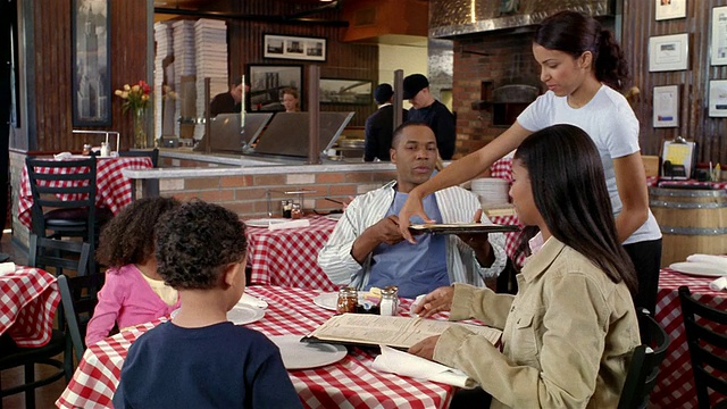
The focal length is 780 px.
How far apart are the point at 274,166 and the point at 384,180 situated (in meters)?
0.85

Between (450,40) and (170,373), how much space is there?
34.2ft

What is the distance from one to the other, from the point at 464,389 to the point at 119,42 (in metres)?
8.05

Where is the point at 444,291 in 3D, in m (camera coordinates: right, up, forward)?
(0.23, -0.24, 2.17)

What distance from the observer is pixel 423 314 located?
2.17 metres

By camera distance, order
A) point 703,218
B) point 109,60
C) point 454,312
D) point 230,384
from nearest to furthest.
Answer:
point 230,384 < point 454,312 < point 703,218 < point 109,60

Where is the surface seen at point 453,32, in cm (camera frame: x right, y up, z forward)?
(121, 230, 1047)

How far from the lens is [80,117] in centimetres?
853

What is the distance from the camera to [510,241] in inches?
181

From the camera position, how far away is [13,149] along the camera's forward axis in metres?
8.77

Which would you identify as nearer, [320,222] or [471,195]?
[471,195]

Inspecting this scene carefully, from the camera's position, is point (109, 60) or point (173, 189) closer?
point (173, 189)

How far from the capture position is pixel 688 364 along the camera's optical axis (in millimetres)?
2893

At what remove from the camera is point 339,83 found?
13875 millimetres

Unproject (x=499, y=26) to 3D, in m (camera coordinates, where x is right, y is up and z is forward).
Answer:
(1.68, 2.19, 9.66)

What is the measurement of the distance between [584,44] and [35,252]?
2.48 m

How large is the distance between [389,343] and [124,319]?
113 centimetres

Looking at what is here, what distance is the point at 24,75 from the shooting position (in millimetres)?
8289

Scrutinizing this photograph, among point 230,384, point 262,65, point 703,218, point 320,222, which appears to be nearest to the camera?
point 230,384

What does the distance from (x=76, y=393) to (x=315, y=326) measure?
2.02 ft

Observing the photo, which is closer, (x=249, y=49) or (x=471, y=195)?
(x=471, y=195)

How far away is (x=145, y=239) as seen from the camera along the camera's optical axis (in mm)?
2582

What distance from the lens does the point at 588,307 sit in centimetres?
155
